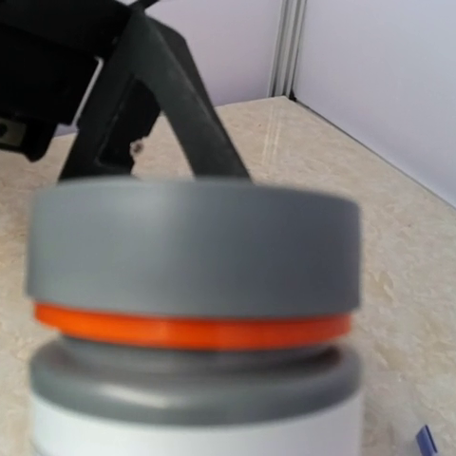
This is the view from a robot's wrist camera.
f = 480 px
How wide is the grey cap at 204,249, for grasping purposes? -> Roughly 1.4 centimetres.
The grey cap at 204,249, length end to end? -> Roughly 4.3 centimetres.
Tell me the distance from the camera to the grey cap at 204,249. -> Roughly 5.0 centimetres.
